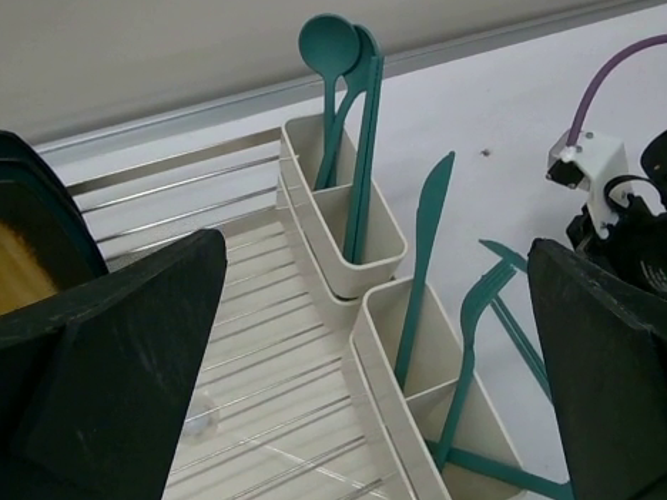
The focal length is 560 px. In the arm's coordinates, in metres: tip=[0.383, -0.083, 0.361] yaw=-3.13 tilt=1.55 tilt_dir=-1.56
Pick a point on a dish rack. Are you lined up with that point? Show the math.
Dish rack: pixel (287, 438)
Going straight down, the gripper lands at: (342, 481)
Offset right in the picture ≈ -0.044 m
Offset up in the picture ≈ 0.029 m
Picture right, in the arm's axes = (cos(yaw), sin(yaw)) = (cos(-3.13), sin(-3.13)) = (-1.000, -0.012)
Picture up, in the arm's axes = (-sin(yaw), cos(yaw)) = (0.012, -1.000)
Move = offset right · picture right + offset up · picture up = -0.044 · (-1.000, -0.012) + 0.029 · (0.012, -1.000) = (0.044, -0.028) m
Goal = tip + move = (0.383, -0.083) + (0.044, -0.028) = (0.427, -0.111) m
Length of the move = √(0.044² + (-0.028)²) = 0.052 m
Lined up (within 0.02 m)? 0.052 ≥ 0.02, so no
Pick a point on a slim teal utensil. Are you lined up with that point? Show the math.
Slim teal utensil: pixel (432, 198)
Going straight down, the gripper lands at: (342, 481)
Offset right in the picture ≈ 0.037 m
Offset up in the picture ≈ 0.107 m
Picture right, in the arm's axes = (cos(yaw), sin(yaw)) = (cos(-3.13), sin(-3.13)) = (-1.000, -0.012)
Picture up, in the arm's axes = (-sin(yaw), cos(yaw)) = (0.012, -1.000)
Move = offset right · picture right + offset up · picture up = 0.037 · (-1.000, -0.012) + 0.107 · (0.012, -1.000) = (-0.036, -0.107) m
Goal = tip + move = (0.383, -0.083) + (-0.036, -0.107) = (0.347, -0.190) m
Length of the move = √((-0.036)² + (-0.107)²) = 0.113 m
Lined up (within 0.02 m)? 0.113 ≥ 0.02, so no
